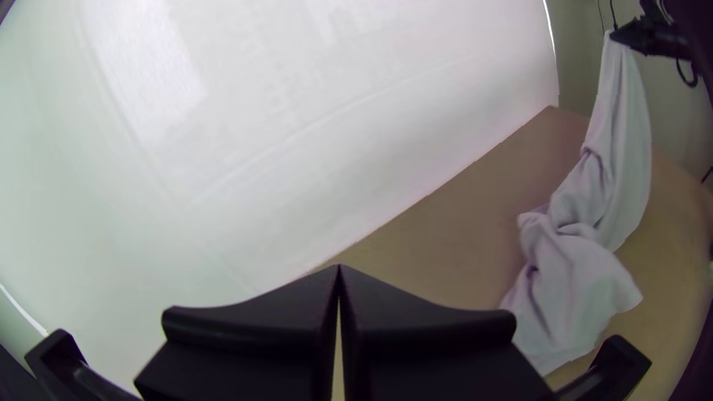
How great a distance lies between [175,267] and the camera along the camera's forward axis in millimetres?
358

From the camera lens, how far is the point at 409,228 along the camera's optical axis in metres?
0.447

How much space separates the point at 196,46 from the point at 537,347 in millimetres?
574

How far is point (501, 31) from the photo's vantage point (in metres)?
0.449

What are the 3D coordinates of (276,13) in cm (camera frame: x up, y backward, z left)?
(26.8, -28.0, 8.9)

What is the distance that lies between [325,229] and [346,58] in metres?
0.288

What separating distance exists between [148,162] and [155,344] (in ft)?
1.310

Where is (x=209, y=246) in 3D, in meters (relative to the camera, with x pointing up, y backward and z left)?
(-0.070, -0.373, 0.210)

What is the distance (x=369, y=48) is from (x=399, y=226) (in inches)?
12.41

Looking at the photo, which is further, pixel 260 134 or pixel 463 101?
pixel 463 101

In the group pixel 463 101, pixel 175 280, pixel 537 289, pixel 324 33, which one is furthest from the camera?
pixel 463 101

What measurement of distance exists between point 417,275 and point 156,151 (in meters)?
0.422

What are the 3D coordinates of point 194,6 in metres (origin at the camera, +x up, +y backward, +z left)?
(0.267, -0.226, 0.196)

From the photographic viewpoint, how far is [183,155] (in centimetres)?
30.8

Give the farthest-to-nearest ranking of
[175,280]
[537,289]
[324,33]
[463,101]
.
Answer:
[463,101] → [175,280] → [324,33] → [537,289]

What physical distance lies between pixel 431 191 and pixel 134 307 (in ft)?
2.099

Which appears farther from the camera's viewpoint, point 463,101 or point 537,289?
point 463,101

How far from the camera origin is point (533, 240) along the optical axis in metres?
0.296

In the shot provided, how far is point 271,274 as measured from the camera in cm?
43.9

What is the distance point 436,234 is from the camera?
412mm

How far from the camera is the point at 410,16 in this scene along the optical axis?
1.168 feet

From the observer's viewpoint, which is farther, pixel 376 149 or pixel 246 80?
pixel 376 149

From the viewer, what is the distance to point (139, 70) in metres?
0.230
